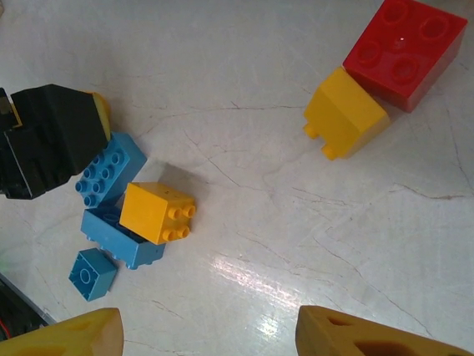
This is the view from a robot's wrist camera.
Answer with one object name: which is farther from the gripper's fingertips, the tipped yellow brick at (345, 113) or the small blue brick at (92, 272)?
the small blue brick
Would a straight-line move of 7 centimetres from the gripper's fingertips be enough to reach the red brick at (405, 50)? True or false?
false
